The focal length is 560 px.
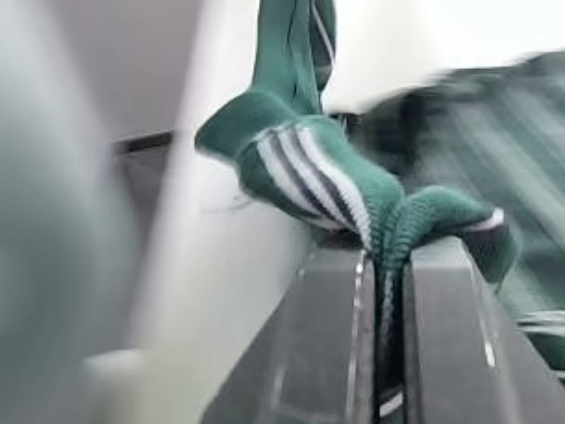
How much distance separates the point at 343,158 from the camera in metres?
0.101

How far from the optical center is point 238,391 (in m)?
0.063

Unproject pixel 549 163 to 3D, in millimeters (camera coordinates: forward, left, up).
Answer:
(279, -140, 26)

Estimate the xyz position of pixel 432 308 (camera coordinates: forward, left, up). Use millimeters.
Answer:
(66, -18, -12)

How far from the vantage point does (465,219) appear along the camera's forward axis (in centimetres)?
9.3

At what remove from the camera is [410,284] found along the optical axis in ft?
0.237

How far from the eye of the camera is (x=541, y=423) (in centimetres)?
5.4

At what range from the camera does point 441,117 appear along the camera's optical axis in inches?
12.86

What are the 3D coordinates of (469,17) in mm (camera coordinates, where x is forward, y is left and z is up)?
(452, -155, 162)

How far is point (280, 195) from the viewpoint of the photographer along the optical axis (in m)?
0.104

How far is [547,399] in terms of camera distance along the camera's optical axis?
56 millimetres

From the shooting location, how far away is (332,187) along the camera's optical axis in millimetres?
93
